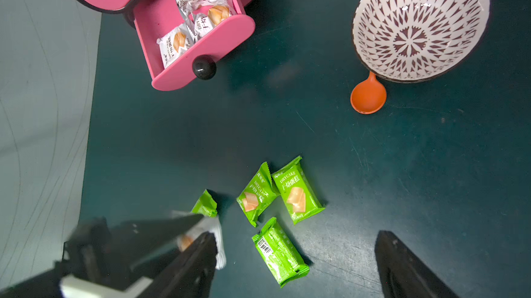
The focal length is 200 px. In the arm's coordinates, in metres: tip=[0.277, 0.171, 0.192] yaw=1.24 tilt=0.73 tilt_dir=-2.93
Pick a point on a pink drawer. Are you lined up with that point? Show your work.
Pink drawer: at (211, 44)
Where the gripper would land if lowered straight down: (352, 194)
Error right in the image ≈ -0.156 m
Error up in the image ≈ 0.177 m
Image right, in the arm's axes = (cos(yaw), sin(yaw)) = (cos(1.24), sin(1.24)) = (0.325, 0.946)
Image up, in the arm's axes = (-sin(yaw), cos(yaw)) = (-0.946, 0.325)
Move = error right × image right + error up × image up = -0.156 × (0.325, 0.946) + 0.177 × (-0.946, 0.325) = (-0.218, -0.090) m
Target = tip + move = (0.277, 0.171) + (-0.218, -0.090) = (0.059, 0.081) m
Distance to move = √((-0.218)² + (-0.090)²) = 0.236 m
Lined up (within 0.02 m)? 0.236 ≥ 0.02, so no
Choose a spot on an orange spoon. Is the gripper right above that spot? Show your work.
Orange spoon: at (367, 98)
Where the gripper would land if lowered straight down: (352, 194)
Error right in the image ≈ 0.024 m
Error up in the image ≈ 0.113 m
Image right, in the arm's axes = (cos(yaw), sin(yaw)) = (cos(1.24), sin(1.24)) = (0.325, 0.946)
Image up, in the arm's axes = (-sin(yaw), cos(yaw)) = (-0.946, 0.325)
Move = error right × image right + error up × image up = 0.024 × (0.325, 0.946) + 0.113 × (-0.946, 0.325) = (-0.099, 0.059) m
Target = tip + move = (0.277, 0.171) + (-0.099, 0.059) = (0.178, 0.230) m
Distance to move = √((-0.099)² + 0.059²) = 0.115 m
Lined up (within 0.02 m)? 0.115 ≥ 0.02, so no
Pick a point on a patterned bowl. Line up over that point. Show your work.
Patterned bowl: at (420, 16)
Where the gripper would land if lowered straight down: (352, 194)
Error right in the image ≈ 0.083 m
Error up in the image ≈ 0.188 m
Image right, in the arm's axes = (cos(yaw), sin(yaw)) = (cos(1.24), sin(1.24)) = (0.325, 0.946)
Image up, in the arm's axes = (-sin(yaw), cos(yaw)) = (-0.946, 0.325)
Move = error right × image right + error up × image up = 0.083 × (0.325, 0.946) + 0.188 × (-0.946, 0.325) = (-0.151, 0.140) m
Target = tip + move = (0.277, 0.171) + (-0.151, 0.140) = (0.126, 0.311) m
Distance to move = √((-0.151)² + 0.140²) = 0.206 m
Lined up before moving (within 0.02 m)? 0.206 ≥ 0.02, so no
